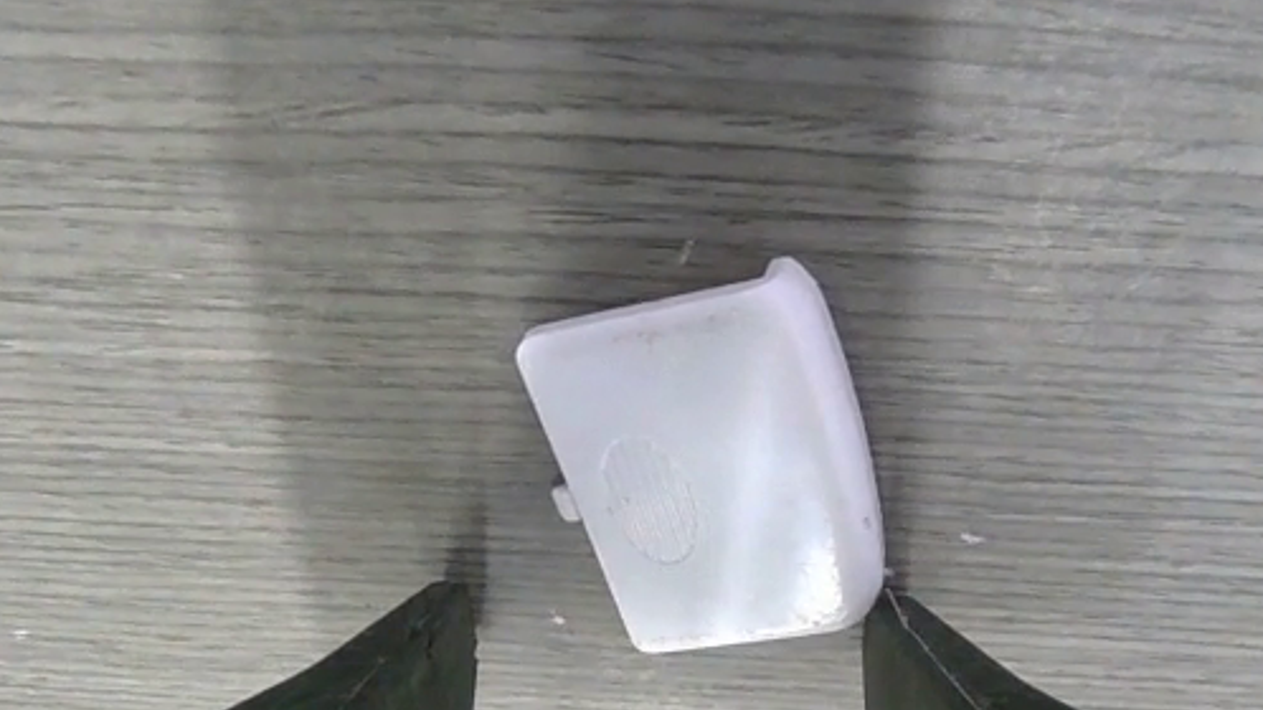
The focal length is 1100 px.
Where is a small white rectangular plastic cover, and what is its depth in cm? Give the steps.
Pixel: (693, 386)
Edge pixels: (578, 509), (864, 428)
Span in the image = √((864 - 578)² + (509 - 428)²) = 297 px
Physical span ≈ 3.5 cm
Distance from the camera = focal length · physical span / span in the image = 1100 · 3.5 / 297 = 13.0 cm
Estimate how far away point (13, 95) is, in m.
0.116
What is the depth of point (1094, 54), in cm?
11.1
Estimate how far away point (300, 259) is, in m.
0.125
